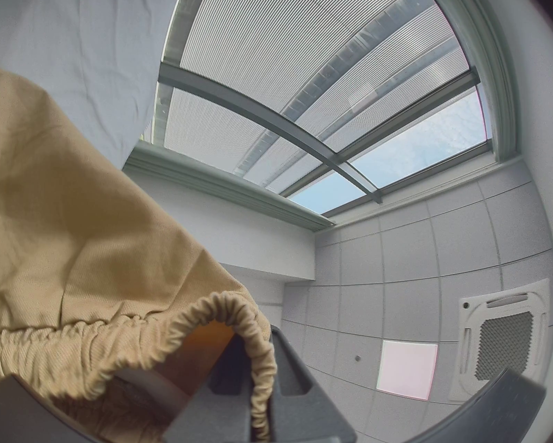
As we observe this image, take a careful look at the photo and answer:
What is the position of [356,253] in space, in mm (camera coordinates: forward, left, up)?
(2266, -1057, -408)

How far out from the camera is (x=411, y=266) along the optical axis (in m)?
1.640

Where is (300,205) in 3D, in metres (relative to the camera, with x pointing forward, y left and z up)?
(2.335, -0.312, 0.215)

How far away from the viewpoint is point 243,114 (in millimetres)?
1192

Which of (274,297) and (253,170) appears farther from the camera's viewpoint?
(274,297)

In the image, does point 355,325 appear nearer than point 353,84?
No

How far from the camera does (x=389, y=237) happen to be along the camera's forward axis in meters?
1.958

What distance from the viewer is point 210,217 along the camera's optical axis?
77.99 inches

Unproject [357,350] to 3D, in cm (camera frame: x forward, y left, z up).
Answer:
(175.9, -101.6, -151.3)

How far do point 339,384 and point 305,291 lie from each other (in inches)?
56.77

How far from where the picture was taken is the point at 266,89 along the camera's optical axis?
1139mm

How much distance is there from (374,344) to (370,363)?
9.40 inches

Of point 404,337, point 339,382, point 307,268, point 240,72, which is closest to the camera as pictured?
point 240,72

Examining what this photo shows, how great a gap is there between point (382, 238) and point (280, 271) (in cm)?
137.4

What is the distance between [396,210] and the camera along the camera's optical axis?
1.969 meters

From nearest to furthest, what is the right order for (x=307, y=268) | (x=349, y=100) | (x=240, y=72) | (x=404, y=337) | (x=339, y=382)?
(x=240, y=72) → (x=349, y=100) → (x=404, y=337) → (x=339, y=382) → (x=307, y=268)

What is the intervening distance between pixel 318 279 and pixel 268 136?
82.38 inches

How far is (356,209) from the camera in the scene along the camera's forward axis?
246.5 cm

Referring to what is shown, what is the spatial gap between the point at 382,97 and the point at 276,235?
1962 millimetres

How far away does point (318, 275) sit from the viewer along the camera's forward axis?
264.4cm

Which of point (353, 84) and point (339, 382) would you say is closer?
point (353, 84)

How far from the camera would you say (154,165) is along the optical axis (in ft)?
4.870

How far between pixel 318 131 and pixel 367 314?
202.1 cm
